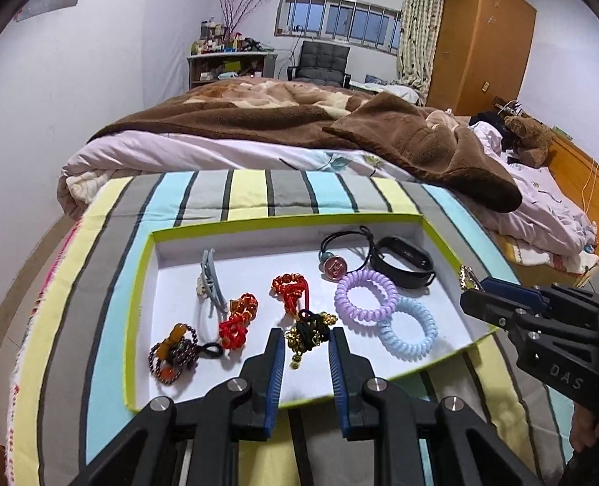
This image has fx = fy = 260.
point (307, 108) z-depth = 68.2 cm.
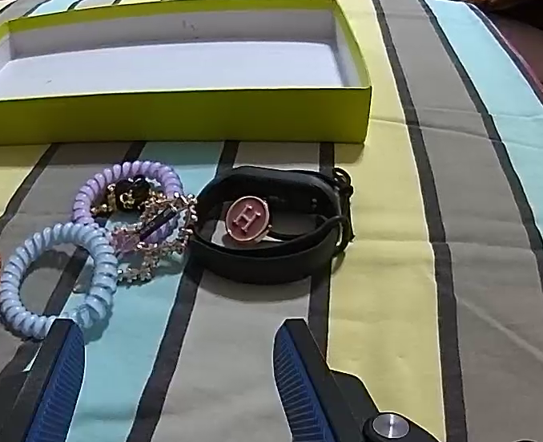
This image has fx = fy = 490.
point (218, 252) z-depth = 18.9 cm.
